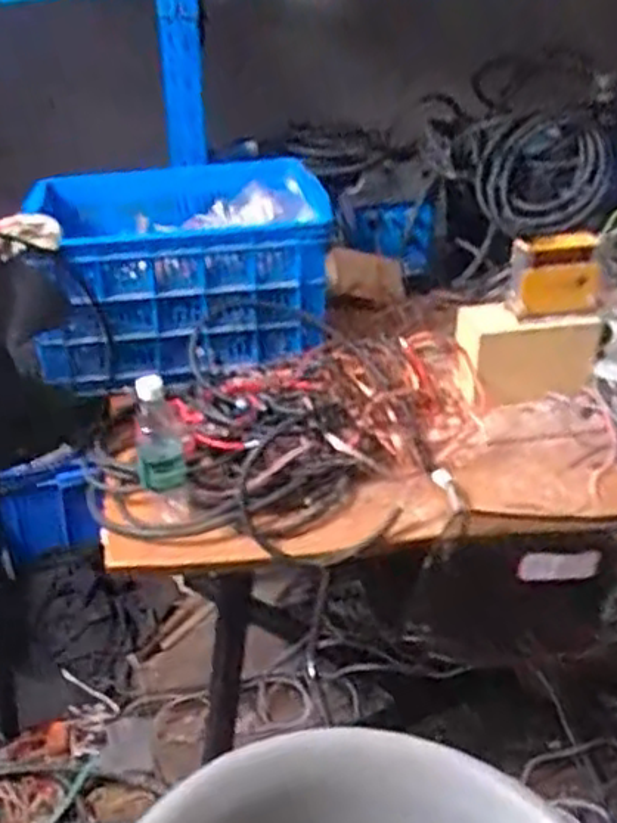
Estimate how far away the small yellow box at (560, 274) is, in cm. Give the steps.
Endpoints: (511, 274), (600, 274)
Actual span ≈ 14.6 cm
Span in the image = 600 − 511 = 89 px
Focal length ≈ 880 px
Depth = focal length × actual span ÷ span in the image = 880 × 14.6 ÷ 89 = 144.4 cm
